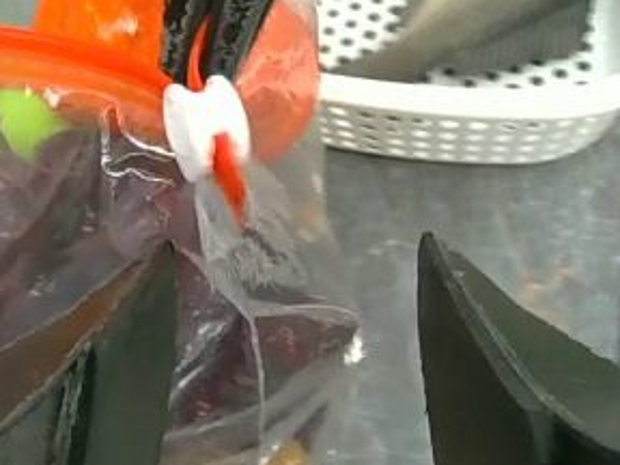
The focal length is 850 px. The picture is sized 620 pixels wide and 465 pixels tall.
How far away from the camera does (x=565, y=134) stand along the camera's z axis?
0.344 metres

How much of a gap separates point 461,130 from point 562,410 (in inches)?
10.60

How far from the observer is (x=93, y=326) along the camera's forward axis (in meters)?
0.105

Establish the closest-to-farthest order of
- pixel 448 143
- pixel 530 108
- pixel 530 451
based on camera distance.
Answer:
pixel 530 451 → pixel 530 108 → pixel 448 143

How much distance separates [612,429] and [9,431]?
0.052 metres

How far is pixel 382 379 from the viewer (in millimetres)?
355

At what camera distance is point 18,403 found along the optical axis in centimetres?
8.1

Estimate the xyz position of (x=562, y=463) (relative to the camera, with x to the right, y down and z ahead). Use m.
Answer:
(0.021, 0.019, 0.070)

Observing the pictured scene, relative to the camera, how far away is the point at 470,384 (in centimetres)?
10.7

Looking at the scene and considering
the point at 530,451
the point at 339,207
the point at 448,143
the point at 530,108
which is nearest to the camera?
the point at 530,451

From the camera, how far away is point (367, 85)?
1.032ft

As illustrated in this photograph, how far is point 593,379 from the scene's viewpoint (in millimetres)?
90

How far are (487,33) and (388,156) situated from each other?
0.078 meters

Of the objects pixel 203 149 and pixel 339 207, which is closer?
pixel 203 149

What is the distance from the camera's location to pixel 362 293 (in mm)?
371

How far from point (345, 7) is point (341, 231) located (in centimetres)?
12.8

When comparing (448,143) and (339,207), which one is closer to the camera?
(448,143)

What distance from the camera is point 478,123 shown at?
0.335 m

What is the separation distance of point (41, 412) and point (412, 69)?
34.1 centimetres

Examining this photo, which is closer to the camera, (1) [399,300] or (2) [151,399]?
(2) [151,399]

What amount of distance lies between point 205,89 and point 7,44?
3.5 cm

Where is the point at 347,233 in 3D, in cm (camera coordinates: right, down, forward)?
(1.7, 0.0, 38.6)

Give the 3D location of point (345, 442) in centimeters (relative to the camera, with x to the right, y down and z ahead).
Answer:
(1.4, 8.3, 34.5)
